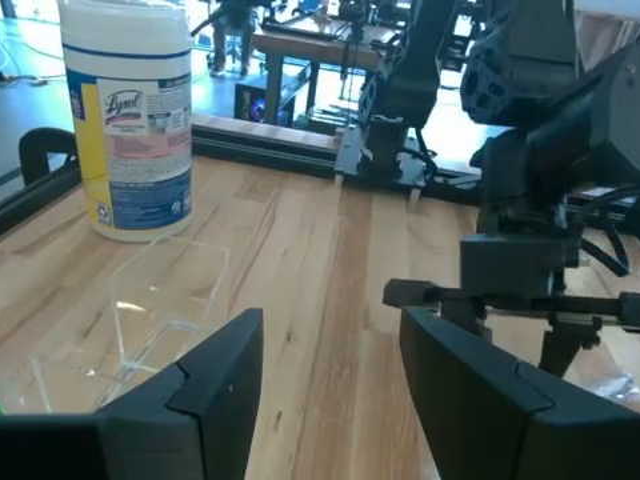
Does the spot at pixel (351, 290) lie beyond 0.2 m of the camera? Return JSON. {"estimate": true}
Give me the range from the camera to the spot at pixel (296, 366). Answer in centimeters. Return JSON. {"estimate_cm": 32.8}
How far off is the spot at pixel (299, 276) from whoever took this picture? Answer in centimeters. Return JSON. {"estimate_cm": 42.4}
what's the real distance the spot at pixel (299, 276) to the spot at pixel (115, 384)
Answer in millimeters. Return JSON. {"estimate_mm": 192}
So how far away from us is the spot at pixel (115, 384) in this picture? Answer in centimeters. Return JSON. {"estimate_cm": 28.9}
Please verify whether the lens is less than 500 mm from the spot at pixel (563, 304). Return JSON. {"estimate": true}
